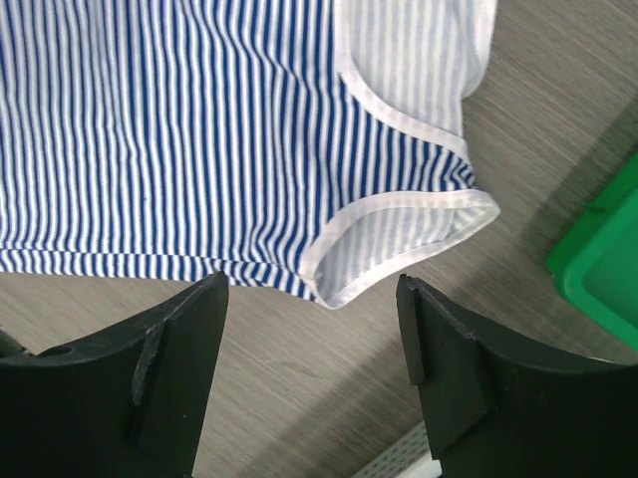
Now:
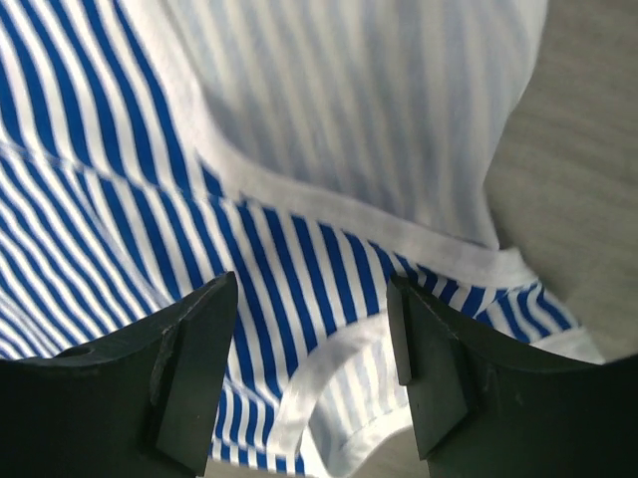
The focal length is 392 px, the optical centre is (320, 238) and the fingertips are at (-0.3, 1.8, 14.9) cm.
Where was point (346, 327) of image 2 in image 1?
[371, 195]
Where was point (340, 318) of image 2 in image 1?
[370, 188]
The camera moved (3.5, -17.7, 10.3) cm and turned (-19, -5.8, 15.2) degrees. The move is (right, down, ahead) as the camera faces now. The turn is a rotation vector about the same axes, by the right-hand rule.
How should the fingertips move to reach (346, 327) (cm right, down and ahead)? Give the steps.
In image 1: (371, 195)
Lens distortion: small
With the camera's turn undone = (371, 195) rotated by (19, 5.8, -15.2) degrees = (386, 33)
Shift in y = 33 - 327 = -294 px
Pixels from centre = 33 - 238 = -205 px
Depth = (focal length * move down - pixels from centre * move ahead) / shift = (392 * (-17.7) - (-205) * 10.3) / (-294) = (-6938.4 - (-2111.5)) / (-294) = -4826.9 / (-294) = 16.4 cm
Right of the camera = (x - centre x) * depth / focal length = (346 - 320) * 16.4 / 392 = 1.1 cm
Down from the camera = (y - centre y) * depth / focal length = (327 - 238) * 16.4 / 392 = 3.7 cm
From the fingertips = (right, down, depth) - fingertips = (1.1, 3.7, 16.4) - (-0.3, 1.8, 14.9) = (1.4, 1.9, 1.5) cm
Between the fingers? no
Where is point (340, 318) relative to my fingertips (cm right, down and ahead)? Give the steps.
In image 1: (370, 188)
Lens distortion: small
With the camera's turn undone = (370, 188) rotated by (19, 5.8, -15.2) degrees = (383, 24)
Shift in y = 24 - 318 = -294 px
Pixels from centre = 24 - 238 = -214 px
Depth = (focal length * move down - pixels from centre * move ahead) / shift = (392 * (-17.7) - (-214) * 10.3) / (-294) = (-6938.4 - (-2204.2)) / (-294) = -4734.2 / (-294) = 16.1 cm
Right of the camera = (x - centre x) * depth / focal length = (340 - 320) * 16.1 / 392 = 0.8 cm
Down from the camera = (y - centre y) * depth / focal length = (318 - 238) * 16.1 / 392 = 3.3 cm
From the fingertips = (right, down, depth) - fingertips = (0.8, 3.3, 16.1) - (-0.3, 1.8, 14.9) = (1.1, 1.5, 1.2) cm
Between the fingers? no
